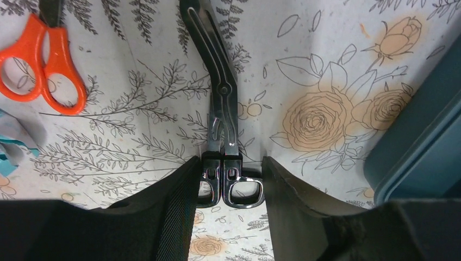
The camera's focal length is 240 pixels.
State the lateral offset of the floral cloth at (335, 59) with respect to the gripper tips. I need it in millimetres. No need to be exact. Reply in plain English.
My estimate is 53 mm to the right.

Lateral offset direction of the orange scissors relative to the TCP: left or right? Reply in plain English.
Left, as far as I can tell.

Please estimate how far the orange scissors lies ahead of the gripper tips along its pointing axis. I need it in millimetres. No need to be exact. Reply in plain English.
Around 20 mm forward.

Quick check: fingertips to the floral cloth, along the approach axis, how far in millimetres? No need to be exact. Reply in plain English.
That'd be 23 mm.

